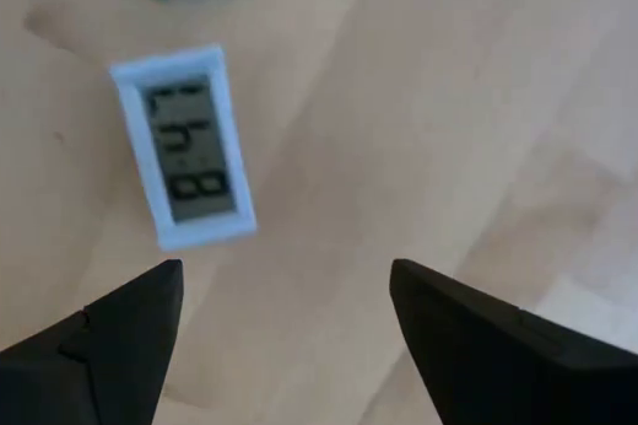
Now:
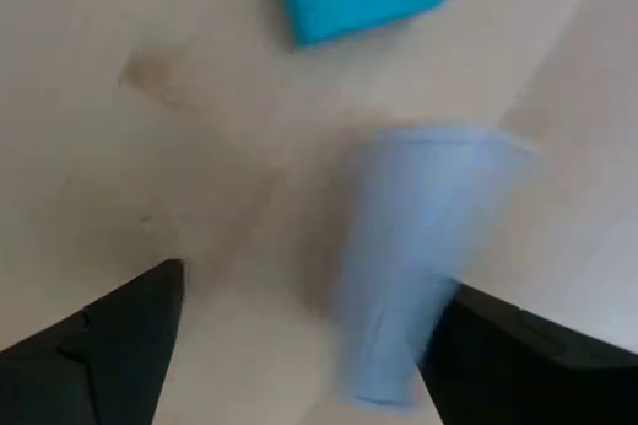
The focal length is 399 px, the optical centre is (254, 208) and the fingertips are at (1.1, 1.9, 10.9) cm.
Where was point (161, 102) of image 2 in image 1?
[56, 46]
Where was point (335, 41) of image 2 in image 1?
out of view
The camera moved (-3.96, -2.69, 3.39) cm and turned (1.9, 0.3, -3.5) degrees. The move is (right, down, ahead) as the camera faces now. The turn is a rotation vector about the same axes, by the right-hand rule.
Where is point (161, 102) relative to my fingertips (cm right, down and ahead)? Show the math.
Same point in image 1: (56, 46)
Lens distortion: small
Without the rotation = (56, 46) rotated by (-1.9, -0.3, 3.5) degrees = (66, 49)
Parallax in x = 66 - 161 = -95 px
Pixels from centre = 66 - 254 = -188 px
Depth = (focal length × move right - pixels from centre × move ahead) / parallax = (399 × (-3.96) - (-188) × 3.39) / (-95) = (-1580.04 - (-637.32)) / (-95) = -942.72 / (-95) = 9.9 cm
Right of the camera = (x - centre x) × depth / focal length = (161 - 254) × 9.9 / 399 = -2.3 cm
Down from the camera = (y - centre y) × depth / focal length = (102 - 208) × 9.9 / 399 = -2.6 cm
Offset = (right, down, depth) - fingertips = (-2.3, -2.6, 9.9) - (1.1, 1.9, 10.9) = (-3.4, -4.5, -1.0) cm
Between the fingers? no
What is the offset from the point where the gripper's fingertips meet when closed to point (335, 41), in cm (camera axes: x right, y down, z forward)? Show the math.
Same point in image 1: out of view, so can't triangulate
Estimated depth ≈ 9.9 cm
Right of the camera = (x - centre x) × depth / focal length = (335 - 254) × 9.9 / 399 = 2.0 cm
Down from the camera = (y - centre y) × depth / focal length = (41 - 208) × 9.9 / 399 = -4.1 cm
Offset = (right, down, depth) - fingertips = (2.0, -4.1, 9.9) - (1.1, 1.9, 10.9) = (0.9, -6.0, -1.0) cm
Between the fingers? no
